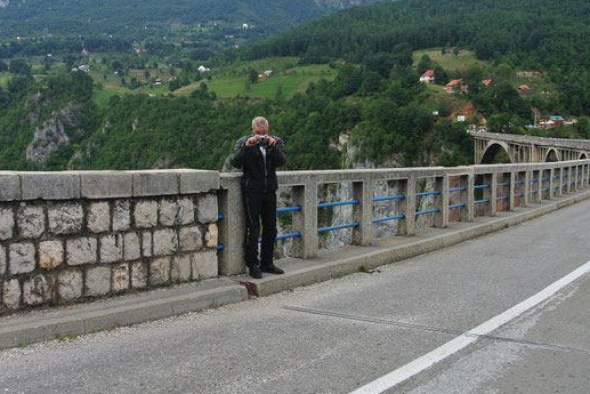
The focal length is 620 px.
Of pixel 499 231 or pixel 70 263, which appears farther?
pixel 499 231

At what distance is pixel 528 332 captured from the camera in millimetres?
5441

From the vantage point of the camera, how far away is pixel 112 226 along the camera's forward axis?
5991 mm

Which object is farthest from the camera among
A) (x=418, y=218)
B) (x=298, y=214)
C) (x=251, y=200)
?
(x=418, y=218)

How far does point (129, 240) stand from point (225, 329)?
1.41 metres

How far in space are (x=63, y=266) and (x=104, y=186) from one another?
832mm

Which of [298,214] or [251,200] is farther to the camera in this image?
[298,214]

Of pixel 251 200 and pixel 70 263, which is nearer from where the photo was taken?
pixel 70 263

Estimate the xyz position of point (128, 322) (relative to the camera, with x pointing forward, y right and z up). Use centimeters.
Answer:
(561, -152, -114)

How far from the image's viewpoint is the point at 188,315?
603cm

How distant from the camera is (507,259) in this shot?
9.36 meters

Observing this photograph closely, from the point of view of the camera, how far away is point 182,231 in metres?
6.61

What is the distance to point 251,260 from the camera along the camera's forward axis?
7202 mm

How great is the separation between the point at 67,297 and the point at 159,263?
1030mm

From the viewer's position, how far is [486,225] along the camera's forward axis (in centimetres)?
1242

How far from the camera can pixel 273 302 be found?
672 centimetres

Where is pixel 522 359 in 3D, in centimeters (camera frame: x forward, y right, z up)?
(470, 168, -120)

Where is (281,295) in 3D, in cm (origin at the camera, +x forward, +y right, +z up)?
(708, -16, -112)

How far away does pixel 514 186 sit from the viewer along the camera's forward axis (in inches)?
617

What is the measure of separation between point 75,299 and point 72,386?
186cm

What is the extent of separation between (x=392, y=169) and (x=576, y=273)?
2936 millimetres

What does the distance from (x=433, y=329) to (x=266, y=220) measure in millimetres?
2410

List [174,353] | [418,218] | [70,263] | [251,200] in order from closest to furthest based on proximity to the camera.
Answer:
[174,353], [70,263], [251,200], [418,218]
